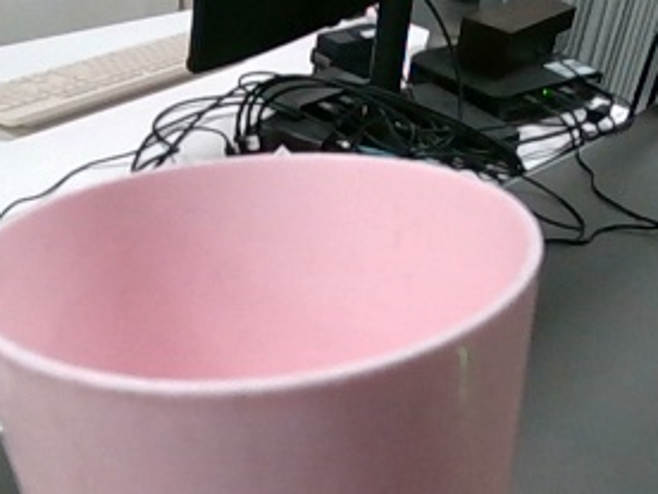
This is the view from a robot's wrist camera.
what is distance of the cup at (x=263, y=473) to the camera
8.5 cm.

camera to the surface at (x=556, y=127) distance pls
It's about 130.2 cm away.

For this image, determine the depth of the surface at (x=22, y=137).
It's roughly 111.4 cm from the lens.

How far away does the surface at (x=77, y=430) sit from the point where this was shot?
Depth: 8.7 cm.

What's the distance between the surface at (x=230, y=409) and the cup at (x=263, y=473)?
Somewhere around 0.8 cm.

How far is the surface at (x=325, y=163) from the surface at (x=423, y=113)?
Roughly 101.0 cm in a straight line.

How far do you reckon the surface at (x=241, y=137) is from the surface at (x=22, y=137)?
The distance is about 25.9 cm.

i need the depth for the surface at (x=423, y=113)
Roughly 113.5 cm.

